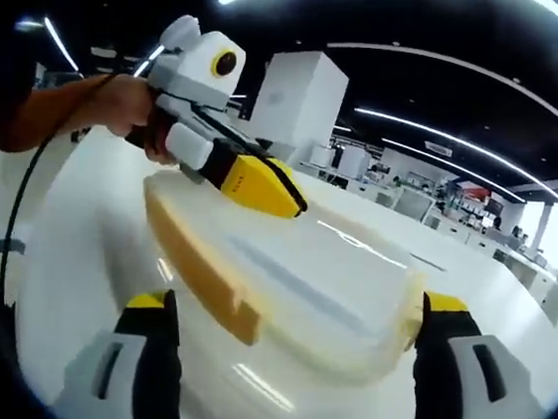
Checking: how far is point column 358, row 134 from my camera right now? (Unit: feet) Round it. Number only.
17
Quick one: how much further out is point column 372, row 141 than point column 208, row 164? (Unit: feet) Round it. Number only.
16
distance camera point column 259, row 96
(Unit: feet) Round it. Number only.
11
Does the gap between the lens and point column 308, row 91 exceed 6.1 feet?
Yes.
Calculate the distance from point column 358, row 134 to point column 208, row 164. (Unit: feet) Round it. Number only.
19
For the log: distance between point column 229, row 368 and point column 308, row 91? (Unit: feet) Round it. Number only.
11
